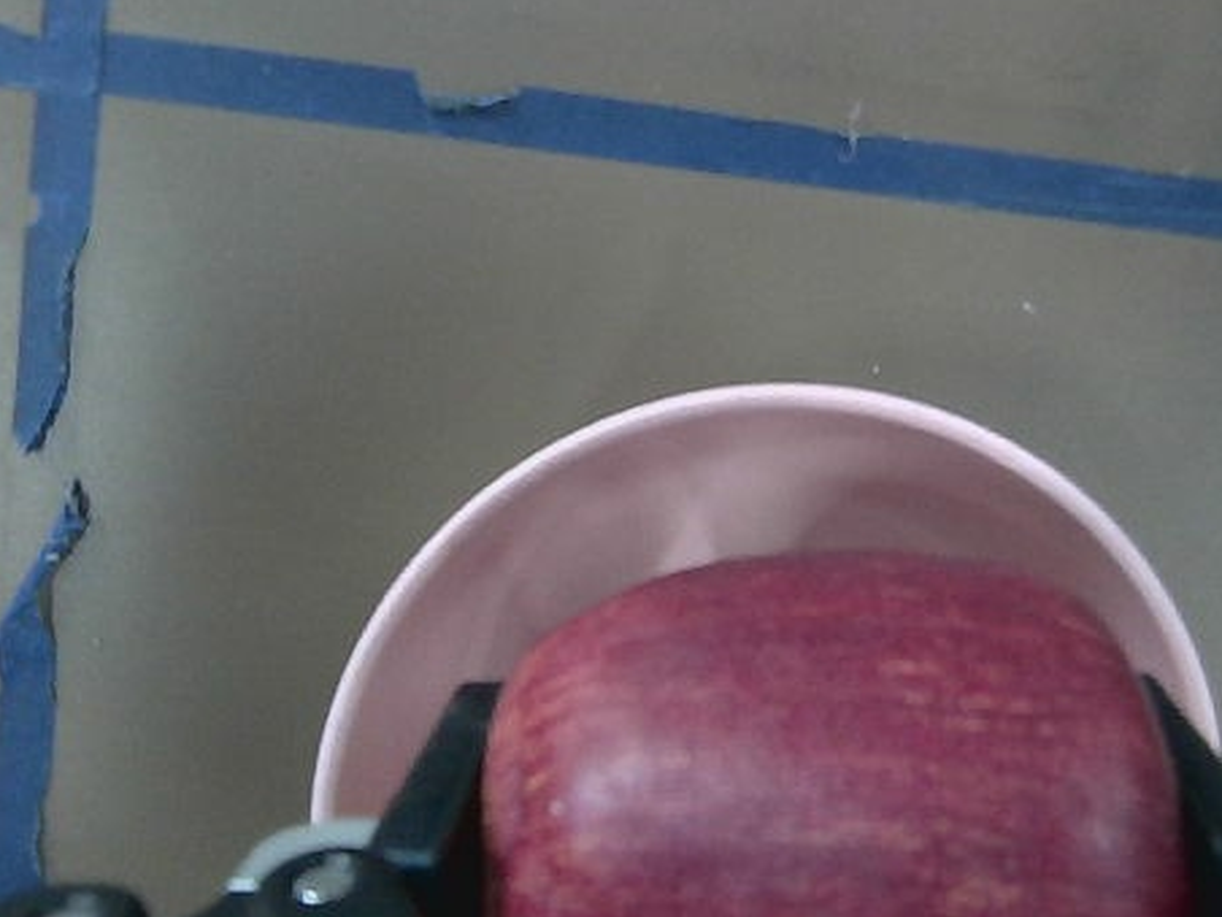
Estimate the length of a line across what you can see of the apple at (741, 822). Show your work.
Actual size ≈ 6.5 cm
Edge pixels: (485, 822), (1177, 822)
Size in pixels = 1177 - 485 = 692 px
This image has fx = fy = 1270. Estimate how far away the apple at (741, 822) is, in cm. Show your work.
Distance = focal length × actual size / size in pixels = 1270 × 6.5 / 692 = 11.9 cm
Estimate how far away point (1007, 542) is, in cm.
18.6
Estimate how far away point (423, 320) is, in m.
0.206
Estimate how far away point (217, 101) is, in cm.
19.9
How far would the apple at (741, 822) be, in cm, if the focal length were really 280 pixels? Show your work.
Distance = focal length × actual size / size in pixels = 280 × 6.5 / 692 = 2.6 cm
